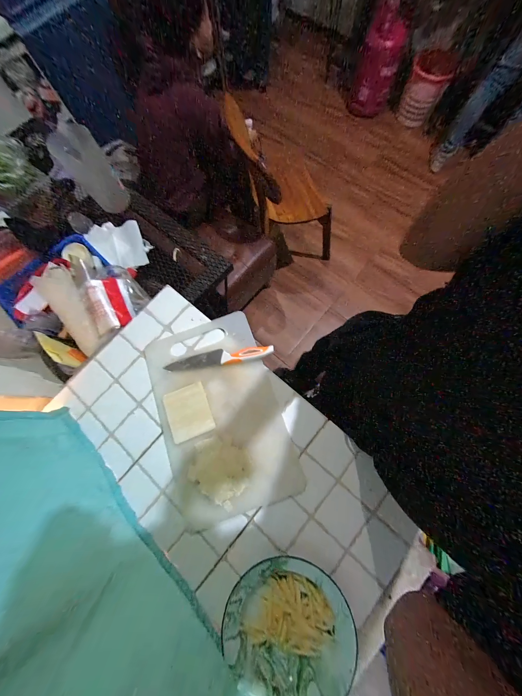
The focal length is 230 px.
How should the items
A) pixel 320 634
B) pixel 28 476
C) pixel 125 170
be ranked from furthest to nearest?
1. pixel 125 170
2. pixel 320 634
3. pixel 28 476

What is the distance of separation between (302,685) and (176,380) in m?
0.547

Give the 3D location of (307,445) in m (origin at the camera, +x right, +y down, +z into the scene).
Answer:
(0.095, 0.198, 0.461)

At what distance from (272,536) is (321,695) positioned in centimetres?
21.4

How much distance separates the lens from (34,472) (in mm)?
352

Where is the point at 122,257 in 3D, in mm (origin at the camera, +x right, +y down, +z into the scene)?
(-477, -312, 779)

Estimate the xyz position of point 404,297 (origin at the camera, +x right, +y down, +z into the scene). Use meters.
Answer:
(0.973, -0.342, 1.536)

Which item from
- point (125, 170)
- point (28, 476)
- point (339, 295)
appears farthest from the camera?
point (339, 295)

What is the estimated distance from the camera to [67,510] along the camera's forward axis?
1.110 feet

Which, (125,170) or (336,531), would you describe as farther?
(125,170)

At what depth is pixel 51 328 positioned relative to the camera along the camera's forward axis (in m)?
0.603

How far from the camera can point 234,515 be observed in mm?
433

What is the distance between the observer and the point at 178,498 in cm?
43.4

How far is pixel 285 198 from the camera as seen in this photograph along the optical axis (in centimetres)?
113.2

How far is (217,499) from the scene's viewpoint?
434 mm

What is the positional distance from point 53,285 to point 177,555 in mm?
626

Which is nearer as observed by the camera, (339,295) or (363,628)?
(363,628)

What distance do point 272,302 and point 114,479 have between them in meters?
1.273

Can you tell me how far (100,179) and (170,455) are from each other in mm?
958

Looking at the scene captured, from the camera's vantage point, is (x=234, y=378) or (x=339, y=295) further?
(x=339, y=295)

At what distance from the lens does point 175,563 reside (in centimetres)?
41.4

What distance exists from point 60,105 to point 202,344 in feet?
5.658

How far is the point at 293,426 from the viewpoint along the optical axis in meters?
0.472
